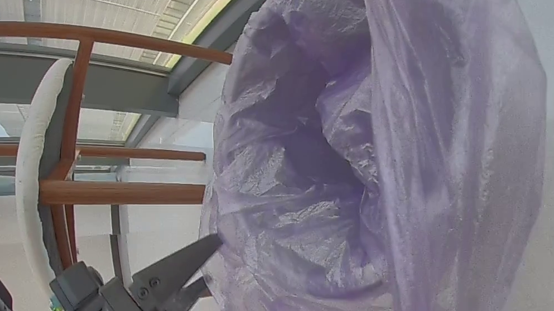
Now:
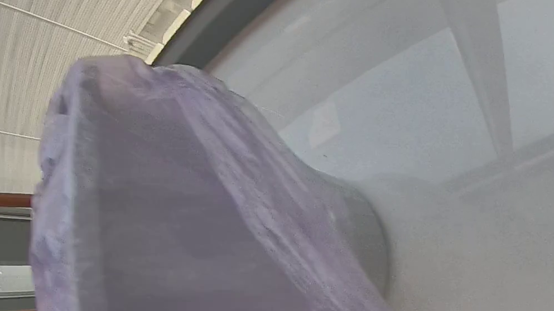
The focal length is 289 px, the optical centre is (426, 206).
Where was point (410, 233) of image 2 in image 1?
[549, 144]
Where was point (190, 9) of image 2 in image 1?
out of view
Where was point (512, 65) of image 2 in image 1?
out of view
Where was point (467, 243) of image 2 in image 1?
out of view
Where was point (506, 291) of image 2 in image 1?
out of view
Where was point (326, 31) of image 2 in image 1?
out of view
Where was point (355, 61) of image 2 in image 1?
out of view
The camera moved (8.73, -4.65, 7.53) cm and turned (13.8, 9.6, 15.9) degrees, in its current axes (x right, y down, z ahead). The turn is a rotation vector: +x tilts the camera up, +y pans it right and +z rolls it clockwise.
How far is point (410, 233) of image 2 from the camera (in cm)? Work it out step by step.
Same point in image 1: (549, 144)
Lens distortion: too large to triangulate
Depth ≈ 26.6 cm
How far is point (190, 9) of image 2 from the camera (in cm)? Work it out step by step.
Same point in image 1: out of view, so can't triangulate
Depth ≈ 35.4 cm
